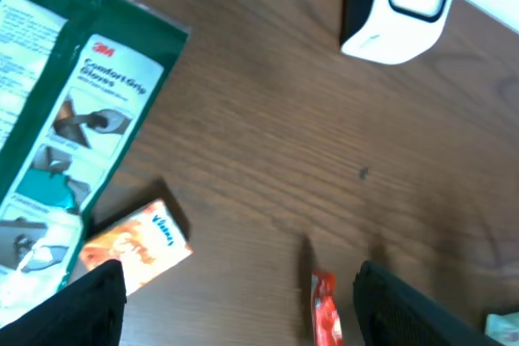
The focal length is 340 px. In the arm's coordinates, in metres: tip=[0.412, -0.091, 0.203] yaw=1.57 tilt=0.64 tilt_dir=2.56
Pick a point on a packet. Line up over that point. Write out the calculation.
Packet: pixel (144, 241)
Where the gripper would land: (148, 214)
Error right in the image: about -0.003 m
Error up in the image: about -0.021 m
Image right, in the arm's axes = (cos(yaw), sin(yaw)) = (cos(1.57), sin(1.57)) = (0.001, 1.000)
Image up, in the arm's axes = (-sin(yaw), cos(yaw)) = (-1.000, 0.001)
Move = error right * image right + error up * image up = -0.003 * (0.001, 1.000) + (-0.021) * (-1.000, 0.001) = (0.021, -0.003) m
New position = tip + move = (0.412, -0.091) + (0.021, -0.003) = (0.433, -0.094) m
Distance to move = sqrt(0.021^2 + (-0.003)^2) = 0.021 m
Lined up before moving (within 0.02 m)? 0.021 >= 0.02, so no
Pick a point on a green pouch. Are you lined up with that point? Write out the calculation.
Green pouch: pixel (11, 159)
Where the gripper would land: (148, 214)
Error right in the image: about -0.095 m
Error up in the image: about 0.040 m
Image right, in the arm's axes = (cos(yaw), sin(yaw)) = (cos(1.57), sin(1.57)) = (0.001, 1.000)
Image up, in the arm's axes = (-sin(yaw), cos(yaw)) = (-1.000, 0.001)
Move = error right * image right + error up * image up = -0.095 * (0.001, 1.000) + 0.040 * (-1.000, 0.001) = (-0.040, -0.095) m
New position = tip + move = (0.412, -0.091) + (-0.040, -0.095) = (0.372, -0.186) m
Distance to move = sqrt((-0.040)^2 + (-0.095)^2) = 0.103 m
Lined up (within 0.02 m)? 0.103 >= 0.02, so no
